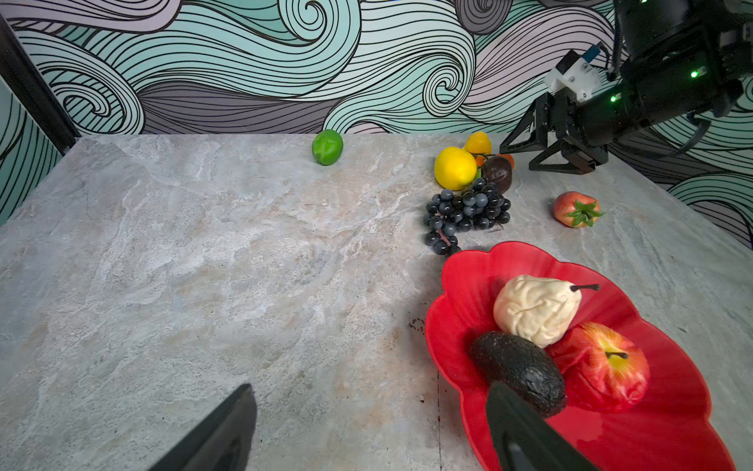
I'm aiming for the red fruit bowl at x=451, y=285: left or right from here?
right

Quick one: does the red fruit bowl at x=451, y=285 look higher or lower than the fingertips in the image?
higher

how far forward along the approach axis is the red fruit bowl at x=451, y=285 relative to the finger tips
roughly 17.7 cm

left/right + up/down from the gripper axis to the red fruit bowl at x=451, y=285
right 8.9 cm, then down 8.6 cm

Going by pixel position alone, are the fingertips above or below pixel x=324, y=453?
above

